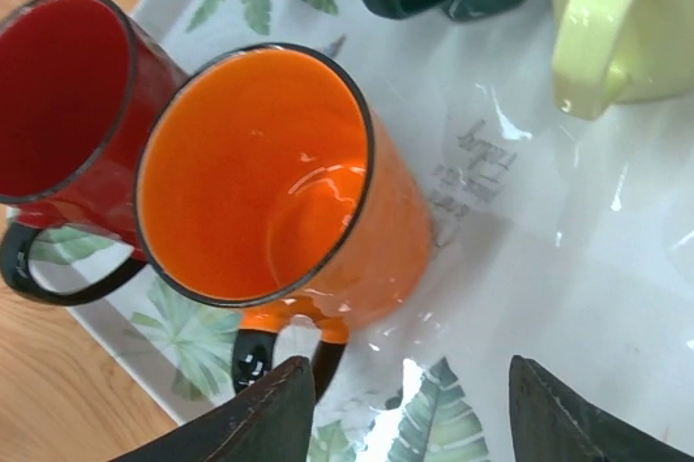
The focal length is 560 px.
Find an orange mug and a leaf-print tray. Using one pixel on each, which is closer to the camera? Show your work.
Orange mug: at (285, 226), depth: about 25.7 cm
Leaf-print tray: at (611, 269), depth: about 22.7 cm
Depths: 22.7 < 25.7
Closer to the camera: leaf-print tray
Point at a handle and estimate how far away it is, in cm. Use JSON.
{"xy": [20, 236], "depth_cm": 21.1}
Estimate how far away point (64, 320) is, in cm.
30.3
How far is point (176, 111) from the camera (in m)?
0.19
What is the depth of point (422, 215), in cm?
22.7
